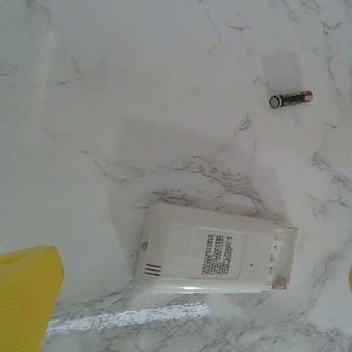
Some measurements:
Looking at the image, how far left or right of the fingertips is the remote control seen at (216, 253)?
0.006 meters right
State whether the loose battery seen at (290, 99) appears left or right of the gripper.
right
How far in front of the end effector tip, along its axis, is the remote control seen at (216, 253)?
about 0.067 meters
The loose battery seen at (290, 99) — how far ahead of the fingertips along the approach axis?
about 0.162 meters
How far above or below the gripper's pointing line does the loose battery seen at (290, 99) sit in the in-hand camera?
0.012 meters up
